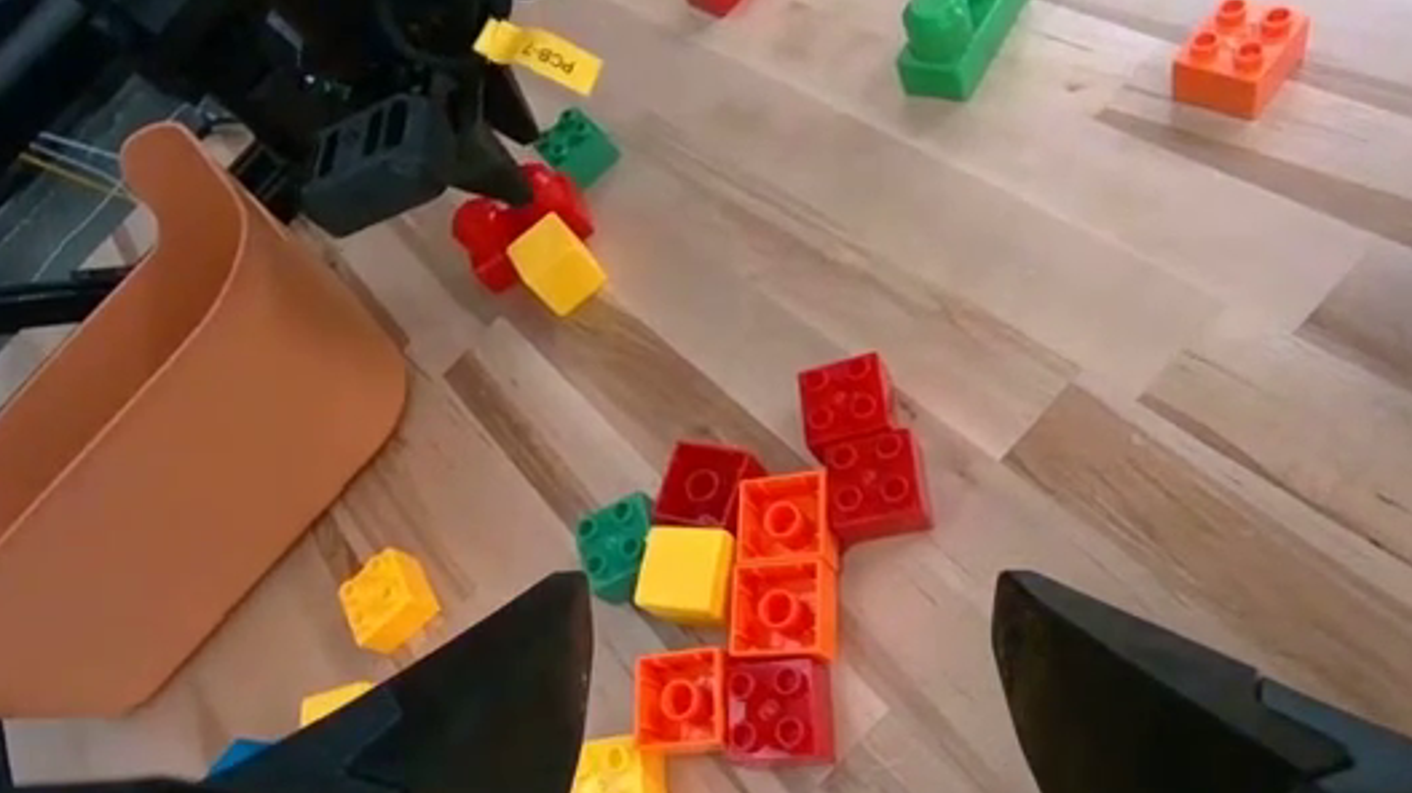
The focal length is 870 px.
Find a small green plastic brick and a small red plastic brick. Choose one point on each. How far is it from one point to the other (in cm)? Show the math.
Small green plastic brick: at (957, 17), depth ≈ 35.1 cm
Small red plastic brick: at (778, 687), depth ≈ 28.3 cm
Difference in the image plane ≈ 26.5 cm
Depth difference = 35.1 - 28.3 = 6.8 cm
Distance = sqrt(difference in the image plane^2 + depth difference^2) = sqrt(26.5^2 + 6.8^2) = 27.4 cm
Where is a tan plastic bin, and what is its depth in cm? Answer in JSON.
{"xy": [65, 545], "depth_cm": 34.5}
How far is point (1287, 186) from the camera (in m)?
0.30
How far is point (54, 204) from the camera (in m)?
2.78
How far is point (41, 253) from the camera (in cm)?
267.8
